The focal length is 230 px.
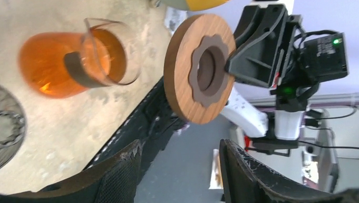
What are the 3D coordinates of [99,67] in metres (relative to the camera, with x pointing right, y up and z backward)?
(-0.086, 0.036, -0.253)

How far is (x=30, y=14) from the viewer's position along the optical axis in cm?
30.7

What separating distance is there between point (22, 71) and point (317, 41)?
1.290 ft

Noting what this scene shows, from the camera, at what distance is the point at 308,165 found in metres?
2.779

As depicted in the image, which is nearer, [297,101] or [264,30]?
[264,30]

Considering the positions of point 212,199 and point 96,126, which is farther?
point 212,199

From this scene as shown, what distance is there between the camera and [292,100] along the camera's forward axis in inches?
14.63

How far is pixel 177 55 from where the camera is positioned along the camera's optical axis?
17.1cm

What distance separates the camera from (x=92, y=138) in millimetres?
375

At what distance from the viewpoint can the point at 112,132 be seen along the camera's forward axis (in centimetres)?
41.0

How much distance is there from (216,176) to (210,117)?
1.877 ft

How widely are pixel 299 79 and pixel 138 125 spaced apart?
31.0 centimetres

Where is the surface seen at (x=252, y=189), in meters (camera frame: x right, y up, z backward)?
(0.026, -0.031, -0.079)

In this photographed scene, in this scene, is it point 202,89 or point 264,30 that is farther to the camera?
point 264,30

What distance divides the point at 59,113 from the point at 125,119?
0.127m

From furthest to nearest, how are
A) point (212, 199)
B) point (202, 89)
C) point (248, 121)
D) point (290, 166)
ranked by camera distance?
point (290, 166) → point (212, 199) → point (248, 121) → point (202, 89)

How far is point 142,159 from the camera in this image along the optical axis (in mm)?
461

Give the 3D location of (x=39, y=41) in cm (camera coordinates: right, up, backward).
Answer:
(-17.4, 7.5, -29.7)

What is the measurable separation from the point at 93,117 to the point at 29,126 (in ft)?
0.307

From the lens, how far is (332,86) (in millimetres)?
662

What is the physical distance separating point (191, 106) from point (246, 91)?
2.118 feet

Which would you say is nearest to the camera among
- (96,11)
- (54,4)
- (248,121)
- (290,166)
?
(54,4)

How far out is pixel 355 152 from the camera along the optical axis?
8.747 ft
